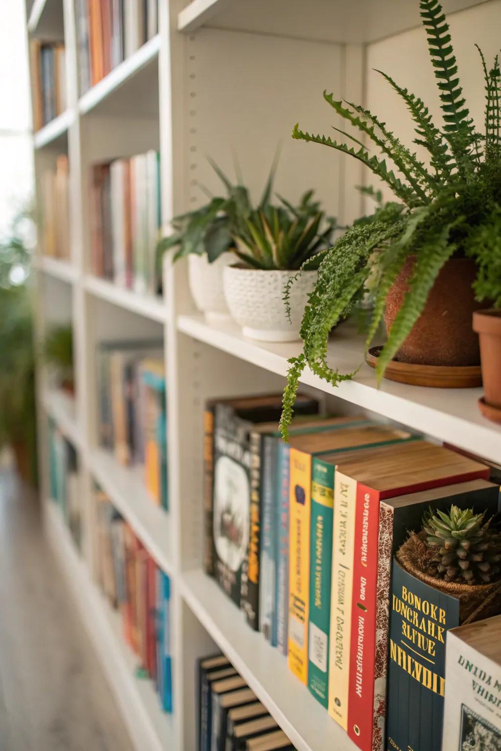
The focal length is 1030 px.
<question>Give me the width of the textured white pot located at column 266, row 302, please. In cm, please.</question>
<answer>12.2 centimetres.</answer>
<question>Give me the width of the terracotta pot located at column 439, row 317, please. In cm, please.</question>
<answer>11.9 centimetres.</answer>
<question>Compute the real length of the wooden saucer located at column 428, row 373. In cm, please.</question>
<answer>13.4 centimetres.</answer>
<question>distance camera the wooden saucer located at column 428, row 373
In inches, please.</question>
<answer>46.8 inches.</answer>
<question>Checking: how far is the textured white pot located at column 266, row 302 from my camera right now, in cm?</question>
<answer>146.0 centimetres.</answer>
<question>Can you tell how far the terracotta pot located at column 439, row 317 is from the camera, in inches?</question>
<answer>46.1 inches.</answer>
